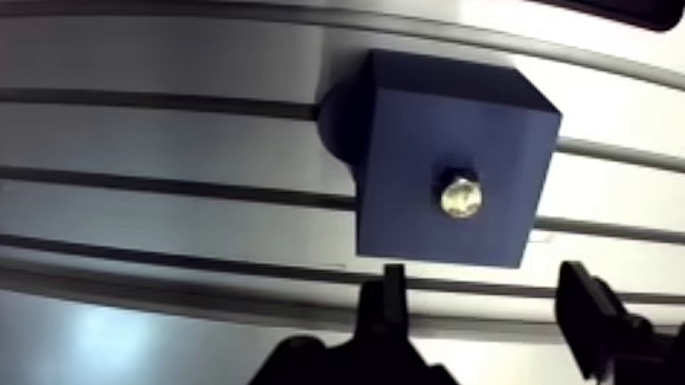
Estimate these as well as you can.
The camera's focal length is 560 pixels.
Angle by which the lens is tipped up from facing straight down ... 28 degrees
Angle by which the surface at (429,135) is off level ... 2 degrees
